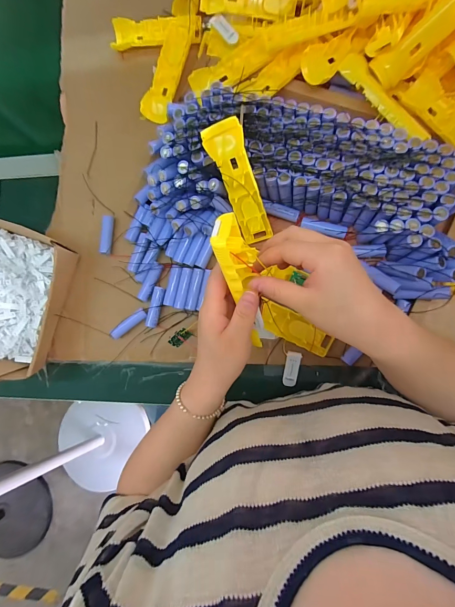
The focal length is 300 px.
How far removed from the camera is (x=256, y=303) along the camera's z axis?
28.2 centimetres

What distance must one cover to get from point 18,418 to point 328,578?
1517 millimetres

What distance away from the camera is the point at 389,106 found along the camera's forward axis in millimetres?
403

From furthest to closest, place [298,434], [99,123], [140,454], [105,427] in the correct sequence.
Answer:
[105,427] → [99,123] → [140,454] → [298,434]

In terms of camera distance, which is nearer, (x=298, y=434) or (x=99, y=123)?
(x=298, y=434)

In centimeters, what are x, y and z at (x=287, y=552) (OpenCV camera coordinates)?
(3.8, 15.8, 18.9)

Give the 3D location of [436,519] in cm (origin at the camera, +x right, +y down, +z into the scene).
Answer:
(12.8, 13.2, 18.2)

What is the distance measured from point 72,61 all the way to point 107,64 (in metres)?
0.063

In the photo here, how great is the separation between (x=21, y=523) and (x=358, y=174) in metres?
1.672

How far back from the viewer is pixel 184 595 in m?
0.193

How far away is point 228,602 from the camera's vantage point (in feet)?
0.583

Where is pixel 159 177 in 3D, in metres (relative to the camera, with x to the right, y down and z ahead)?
(-0.102, -0.188, 0.445)

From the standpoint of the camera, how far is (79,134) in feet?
1.751

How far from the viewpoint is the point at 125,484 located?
1.205 ft

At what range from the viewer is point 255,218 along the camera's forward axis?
0.434m

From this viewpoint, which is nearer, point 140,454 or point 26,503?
point 140,454

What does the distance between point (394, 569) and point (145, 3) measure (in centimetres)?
87.9

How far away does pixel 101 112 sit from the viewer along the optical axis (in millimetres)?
541

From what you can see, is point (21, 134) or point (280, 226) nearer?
point (280, 226)

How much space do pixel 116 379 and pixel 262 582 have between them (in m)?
0.384

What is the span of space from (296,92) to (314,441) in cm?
49.1

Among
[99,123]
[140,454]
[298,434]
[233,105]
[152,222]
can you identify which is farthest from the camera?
[99,123]

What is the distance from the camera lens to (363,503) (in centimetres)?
20.2
